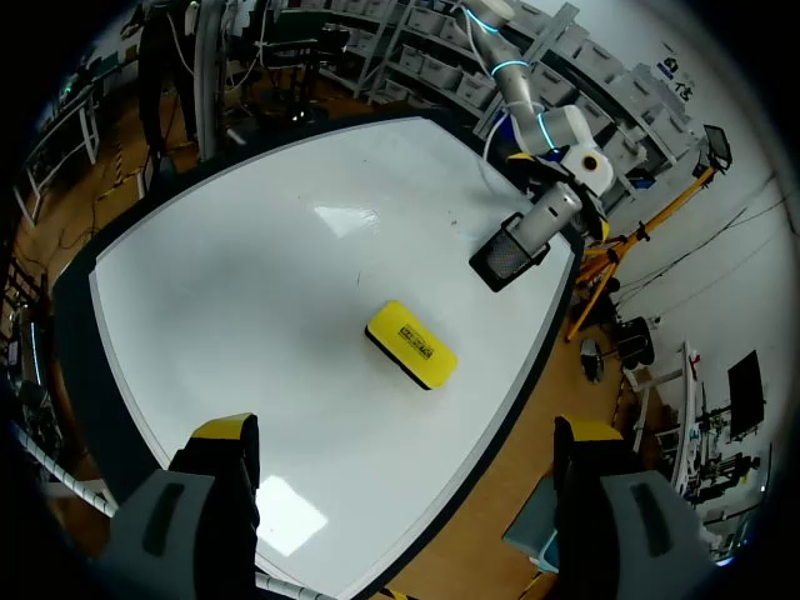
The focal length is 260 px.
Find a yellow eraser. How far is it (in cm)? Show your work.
Location: (395, 330)
Edges: (377, 313), (446, 378)
Size in the image = √((446 − 377)² + (378 − 313)²) = 95 px
Actual size ≈ 10.9 cm
Depth = focal length × actual size / size in the image = 260 × 10.9 / 95 = 29.8 cm
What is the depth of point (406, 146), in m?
0.520
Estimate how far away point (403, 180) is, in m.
0.456
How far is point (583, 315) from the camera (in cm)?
148.0
